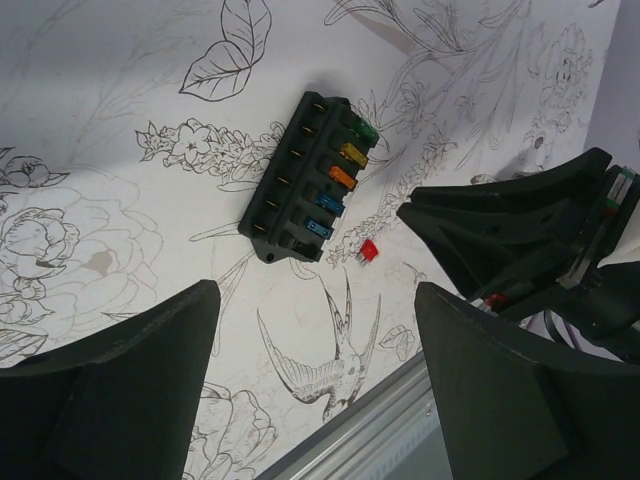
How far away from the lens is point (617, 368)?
0.213ft

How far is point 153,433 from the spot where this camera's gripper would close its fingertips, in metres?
0.073

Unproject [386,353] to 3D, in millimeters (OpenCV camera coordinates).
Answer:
(66, 112, 392)

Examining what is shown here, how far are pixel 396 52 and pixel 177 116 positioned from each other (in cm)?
16.3

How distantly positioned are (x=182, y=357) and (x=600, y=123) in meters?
0.695

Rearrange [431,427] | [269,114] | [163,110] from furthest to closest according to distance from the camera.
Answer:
[431,427]
[269,114]
[163,110]

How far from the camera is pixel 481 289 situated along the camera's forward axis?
24.8 cm

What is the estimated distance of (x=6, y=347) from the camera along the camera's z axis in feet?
0.565

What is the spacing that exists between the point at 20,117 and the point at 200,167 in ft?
0.252

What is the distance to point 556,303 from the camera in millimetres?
204

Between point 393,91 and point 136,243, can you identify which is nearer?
point 136,243

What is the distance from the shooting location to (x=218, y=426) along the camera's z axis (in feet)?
0.894

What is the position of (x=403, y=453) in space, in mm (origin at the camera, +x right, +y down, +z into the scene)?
(104, 265, 486)

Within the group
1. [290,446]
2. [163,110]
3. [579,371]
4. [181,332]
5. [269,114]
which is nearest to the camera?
[579,371]

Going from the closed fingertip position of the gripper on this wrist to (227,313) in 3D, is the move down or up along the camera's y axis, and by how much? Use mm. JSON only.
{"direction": "down", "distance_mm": 27}

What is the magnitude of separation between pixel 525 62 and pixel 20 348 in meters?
0.465

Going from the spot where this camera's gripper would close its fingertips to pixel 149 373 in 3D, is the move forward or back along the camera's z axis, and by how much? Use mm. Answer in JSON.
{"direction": "back", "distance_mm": 61}

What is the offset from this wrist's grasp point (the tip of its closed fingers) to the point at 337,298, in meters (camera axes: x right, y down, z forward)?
(0.020, 0.028, 0.163)

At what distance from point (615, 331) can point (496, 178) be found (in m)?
0.254

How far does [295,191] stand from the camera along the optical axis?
22.2 centimetres

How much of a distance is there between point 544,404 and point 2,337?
206 mm

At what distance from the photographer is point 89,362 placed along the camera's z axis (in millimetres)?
72

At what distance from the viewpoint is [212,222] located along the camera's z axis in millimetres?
219

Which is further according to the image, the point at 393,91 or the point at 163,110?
the point at 393,91

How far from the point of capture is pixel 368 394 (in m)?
0.394

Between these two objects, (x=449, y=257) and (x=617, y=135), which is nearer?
(x=449, y=257)

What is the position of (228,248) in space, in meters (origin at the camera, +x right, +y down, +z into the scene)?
(-0.054, 0.004, 0.232)
